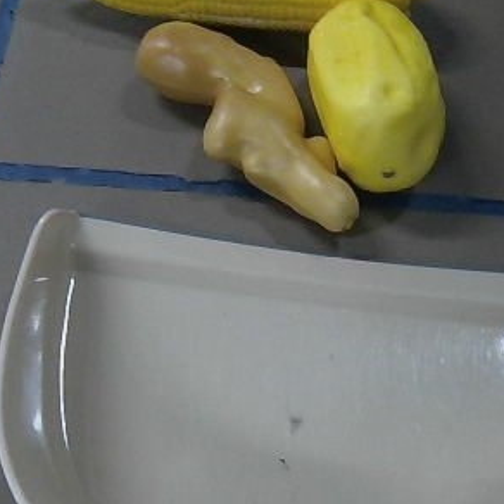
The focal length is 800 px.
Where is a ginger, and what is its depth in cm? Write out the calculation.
Position in the image: (195, 64)
Edges: (214, 157), (294, 91)
Apparent size = √((294 - 214)² + (157 - 91)²) = 104 px
Physical size ≈ 4.8 cm
Distance = focal length · physical size / apparent size = 800 · 4.8 / 104 = 36.9 cm
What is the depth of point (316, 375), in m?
0.326
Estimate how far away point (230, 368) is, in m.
0.326
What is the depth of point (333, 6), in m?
0.369
